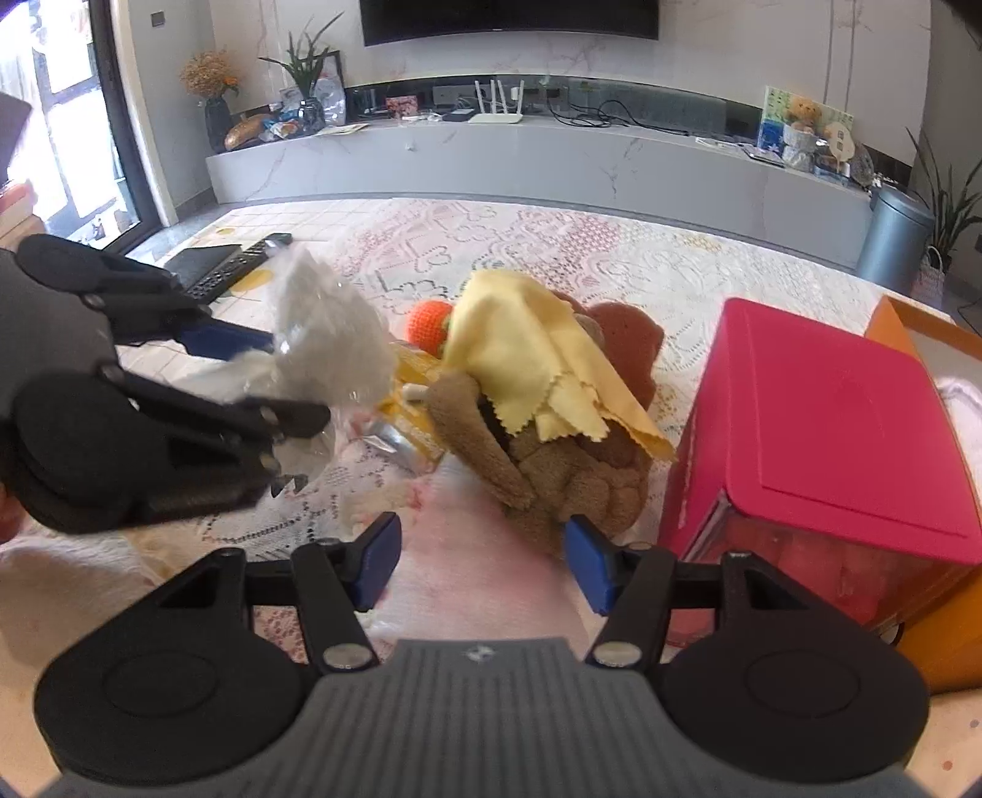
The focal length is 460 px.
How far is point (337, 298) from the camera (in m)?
0.17
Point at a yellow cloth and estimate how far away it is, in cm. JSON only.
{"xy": [522, 344], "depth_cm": 19.1}
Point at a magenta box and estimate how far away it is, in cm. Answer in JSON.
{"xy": [829, 430], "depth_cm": 12.4}
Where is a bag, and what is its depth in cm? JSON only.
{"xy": [332, 344], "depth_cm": 17.2}
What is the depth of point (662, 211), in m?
1.47
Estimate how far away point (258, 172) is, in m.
1.87
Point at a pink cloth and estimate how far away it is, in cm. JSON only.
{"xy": [491, 614], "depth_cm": 20.4}
